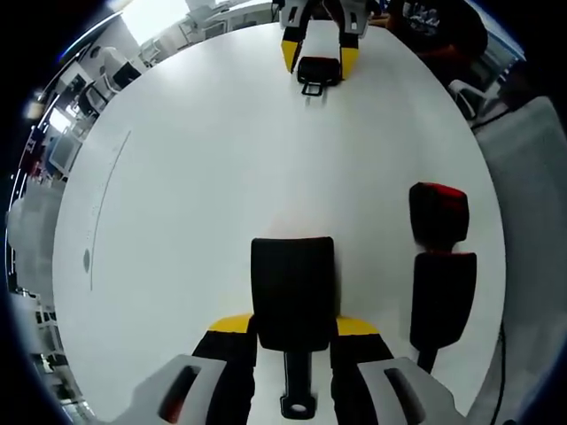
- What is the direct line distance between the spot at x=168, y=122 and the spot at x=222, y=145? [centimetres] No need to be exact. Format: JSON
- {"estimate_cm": 13}
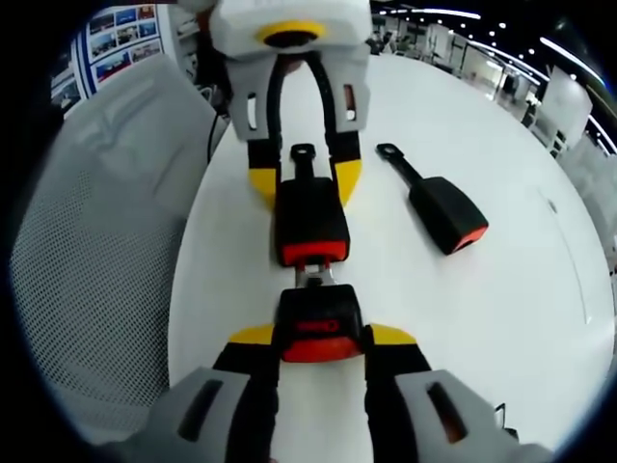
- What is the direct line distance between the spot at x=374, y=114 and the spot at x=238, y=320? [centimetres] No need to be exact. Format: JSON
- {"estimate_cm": 35}
